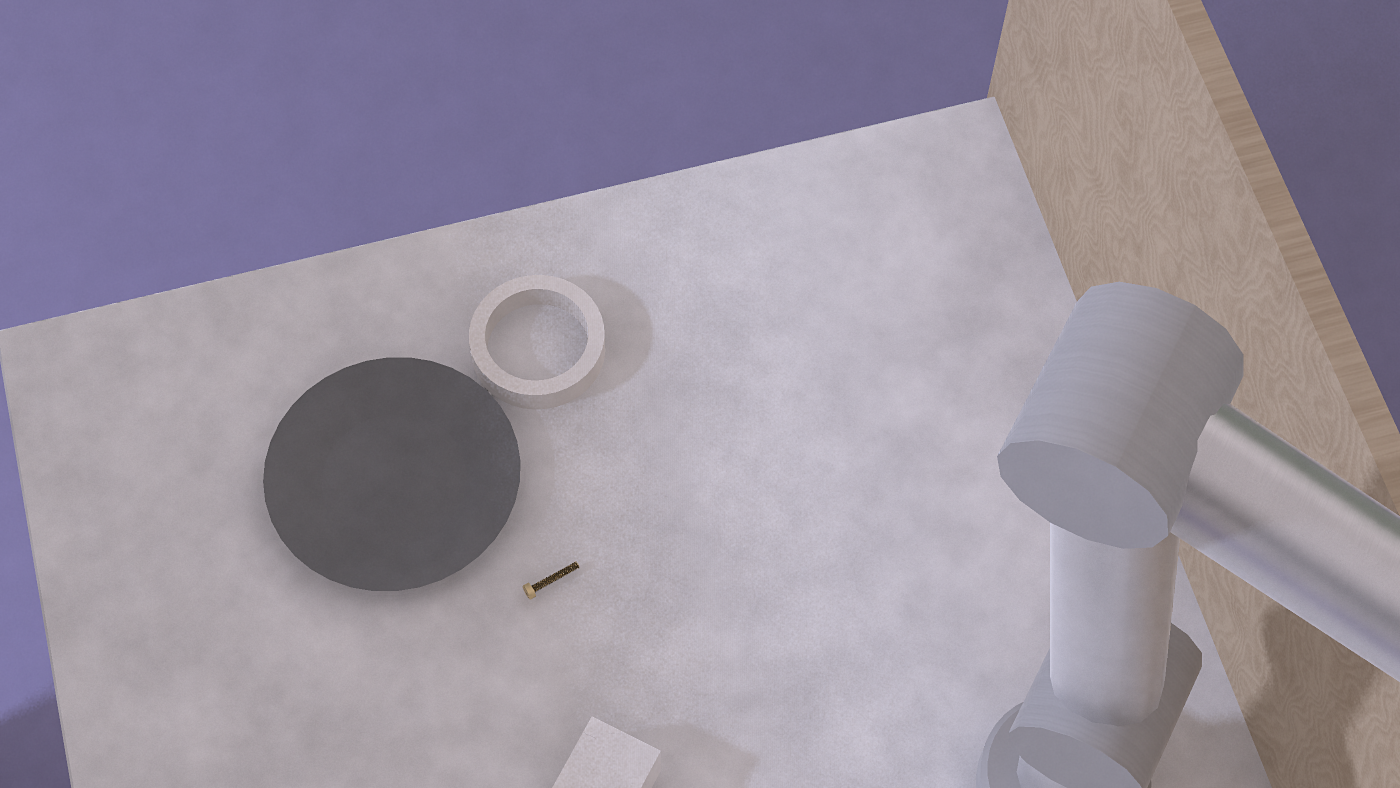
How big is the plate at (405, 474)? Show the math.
Physical span ≈ 18.2 cm
Edges: (264, 474), (519, 474)
Span in the image = 519 − 264 = 255 px
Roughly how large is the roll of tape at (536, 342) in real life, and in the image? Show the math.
Physical span ≈ 9.9 cm
Edges: (469, 342), (604, 342)
Span in the image = 604 − 469 = 135 px
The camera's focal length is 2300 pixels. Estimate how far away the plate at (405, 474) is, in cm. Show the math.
Depth = focal length × physical span / span in the image = 2300 × 18.2 / 255 = 164.2 cm
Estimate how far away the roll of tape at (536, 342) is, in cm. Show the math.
Depth = focal length × physical span / span in the image = 2300 × 9.9 / 135 = 168.7 cm
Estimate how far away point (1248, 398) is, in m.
1.433
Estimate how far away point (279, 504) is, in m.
1.634
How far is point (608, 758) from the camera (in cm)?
152.5
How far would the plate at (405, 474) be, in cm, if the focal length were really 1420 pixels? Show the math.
Depth = focal length × physical span / span in the image = 1420 × 18.2 / 255 = 101.3 cm
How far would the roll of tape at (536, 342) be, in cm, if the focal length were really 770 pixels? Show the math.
Depth = focal length × physical span / span in the image = 770 × 9.9 / 135 = 56.5 cm
